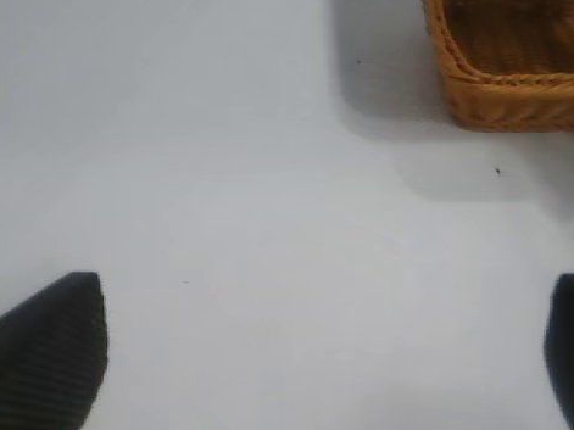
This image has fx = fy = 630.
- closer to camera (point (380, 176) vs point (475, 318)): Point (475, 318).
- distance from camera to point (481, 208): 0.40 m.
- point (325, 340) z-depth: 0.36 m.
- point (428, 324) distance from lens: 0.36 m.
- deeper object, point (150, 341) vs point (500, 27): Point (500, 27).
